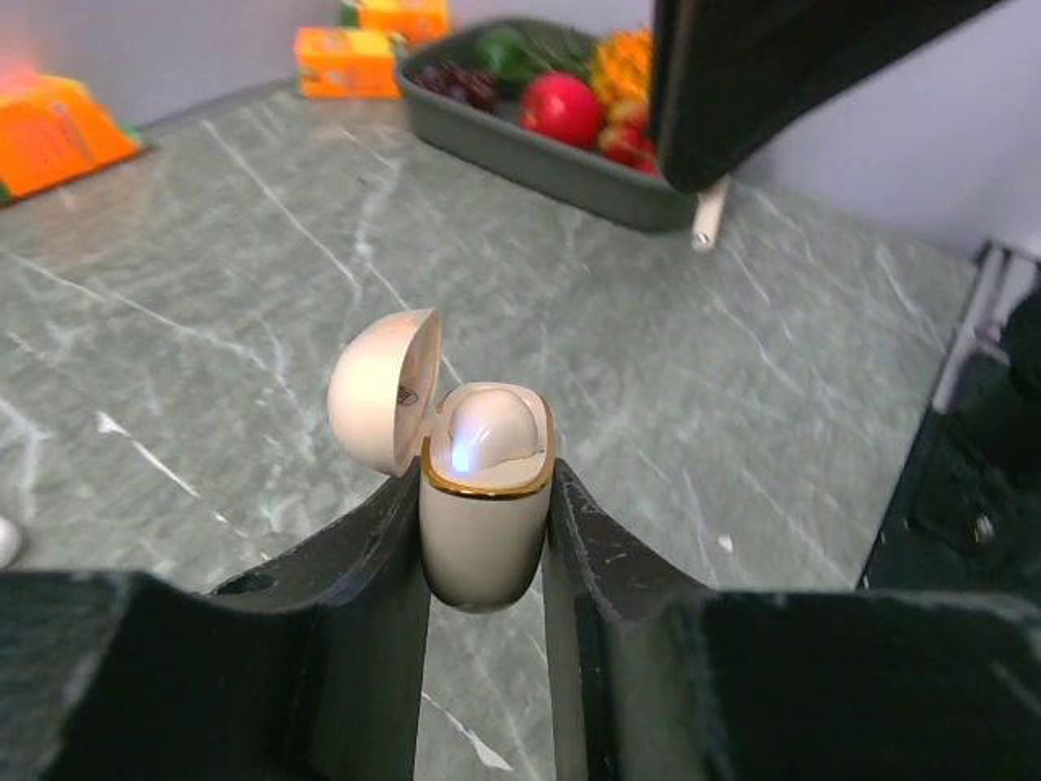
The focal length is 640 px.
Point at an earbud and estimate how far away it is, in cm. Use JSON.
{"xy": [493, 430], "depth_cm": 10.4}
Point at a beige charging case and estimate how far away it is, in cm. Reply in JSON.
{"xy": [482, 516], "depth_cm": 9.8}
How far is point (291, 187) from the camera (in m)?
0.58
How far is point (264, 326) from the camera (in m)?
0.46
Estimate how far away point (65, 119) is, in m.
0.53
